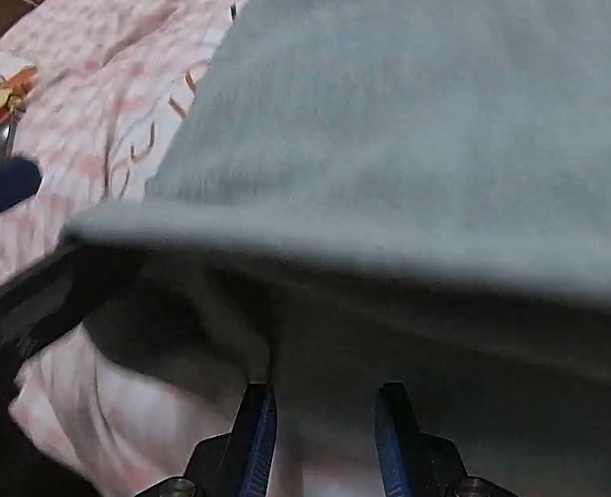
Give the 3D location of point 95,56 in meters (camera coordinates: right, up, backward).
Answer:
(-0.259, 0.237, -0.531)

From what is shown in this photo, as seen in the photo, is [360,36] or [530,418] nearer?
[530,418]

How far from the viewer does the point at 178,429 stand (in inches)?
6.71

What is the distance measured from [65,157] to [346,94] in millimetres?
299

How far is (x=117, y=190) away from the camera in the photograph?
10.52 inches

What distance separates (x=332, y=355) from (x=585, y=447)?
0.235 feet

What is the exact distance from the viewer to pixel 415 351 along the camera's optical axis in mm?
121

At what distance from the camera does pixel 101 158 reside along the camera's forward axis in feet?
0.98

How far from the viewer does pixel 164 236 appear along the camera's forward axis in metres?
0.10

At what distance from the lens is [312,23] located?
0.17 m

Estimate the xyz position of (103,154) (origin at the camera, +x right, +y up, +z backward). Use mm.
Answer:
(-133, 63, -298)

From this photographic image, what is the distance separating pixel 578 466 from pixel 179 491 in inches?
3.53

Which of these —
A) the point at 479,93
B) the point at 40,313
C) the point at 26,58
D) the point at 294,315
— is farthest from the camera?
the point at 26,58

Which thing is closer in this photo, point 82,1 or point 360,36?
point 360,36

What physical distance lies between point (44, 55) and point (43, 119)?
0.20m

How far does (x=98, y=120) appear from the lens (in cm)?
35.4

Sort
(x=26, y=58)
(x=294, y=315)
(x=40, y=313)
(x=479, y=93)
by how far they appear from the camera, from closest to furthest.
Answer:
(x=40, y=313)
(x=479, y=93)
(x=294, y=315)
(x=26, y=58)

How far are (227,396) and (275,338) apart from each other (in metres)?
0.03

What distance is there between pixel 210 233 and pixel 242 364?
0.06 m

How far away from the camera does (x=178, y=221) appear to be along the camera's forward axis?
98mm

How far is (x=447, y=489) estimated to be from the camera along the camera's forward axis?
0.07 metres

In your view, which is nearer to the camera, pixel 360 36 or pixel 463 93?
pixel 463 93

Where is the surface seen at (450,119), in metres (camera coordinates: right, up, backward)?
(0.036, 0.033, -0.116)
